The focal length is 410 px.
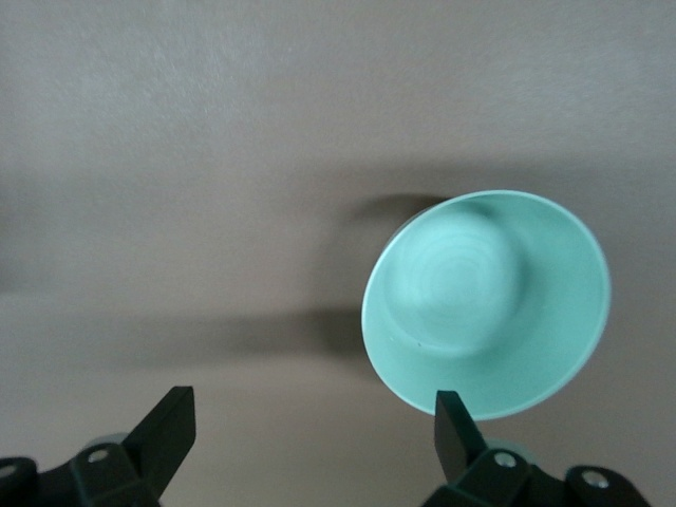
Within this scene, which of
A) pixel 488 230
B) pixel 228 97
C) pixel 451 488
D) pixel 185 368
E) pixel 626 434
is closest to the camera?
pixel 451 488

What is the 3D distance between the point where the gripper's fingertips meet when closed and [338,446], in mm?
122

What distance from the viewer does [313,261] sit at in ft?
0.763

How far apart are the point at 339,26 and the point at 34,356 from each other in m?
0.255

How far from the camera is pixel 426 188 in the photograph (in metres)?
0.223

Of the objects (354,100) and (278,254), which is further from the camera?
(278,254)

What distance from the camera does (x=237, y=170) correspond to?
21.7 cm

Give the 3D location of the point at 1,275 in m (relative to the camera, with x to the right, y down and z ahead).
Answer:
(-0.191, 0.010, 0.228)

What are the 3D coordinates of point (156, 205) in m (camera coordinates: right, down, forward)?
(-0.100, -0.028, 0.220)

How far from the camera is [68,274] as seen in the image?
0.753 ft

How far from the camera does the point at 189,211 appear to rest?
0.729ft

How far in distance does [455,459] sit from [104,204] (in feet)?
0.686

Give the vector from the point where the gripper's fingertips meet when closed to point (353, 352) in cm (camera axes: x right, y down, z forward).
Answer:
(1.8, -0.5, 8.6)

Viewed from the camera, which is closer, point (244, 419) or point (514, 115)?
point (514, 115)

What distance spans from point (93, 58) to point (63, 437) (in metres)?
0.229

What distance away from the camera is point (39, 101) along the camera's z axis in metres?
0.204

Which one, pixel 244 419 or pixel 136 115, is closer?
pixel 136 115

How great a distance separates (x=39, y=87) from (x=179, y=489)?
256 millimetres

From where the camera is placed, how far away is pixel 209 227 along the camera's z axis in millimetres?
225

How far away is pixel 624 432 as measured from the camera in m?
0.274

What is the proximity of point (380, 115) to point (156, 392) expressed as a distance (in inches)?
8.33

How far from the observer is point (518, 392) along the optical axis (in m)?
0.210

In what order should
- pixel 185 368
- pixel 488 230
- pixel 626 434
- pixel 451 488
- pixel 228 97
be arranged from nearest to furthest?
pixel 451 488, pixel 228 97, pixel 488 230, pixel 185 368, pixel 626 434

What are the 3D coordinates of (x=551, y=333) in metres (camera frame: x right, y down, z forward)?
(0.112, 0.040, 0.217)

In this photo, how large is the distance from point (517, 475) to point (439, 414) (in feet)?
0.146

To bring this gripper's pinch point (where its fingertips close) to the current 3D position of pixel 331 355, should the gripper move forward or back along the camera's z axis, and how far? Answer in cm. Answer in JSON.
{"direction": "forward", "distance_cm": 8.6}

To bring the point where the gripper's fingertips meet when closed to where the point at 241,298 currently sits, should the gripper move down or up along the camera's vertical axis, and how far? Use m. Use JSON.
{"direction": "up", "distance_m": 0.039}
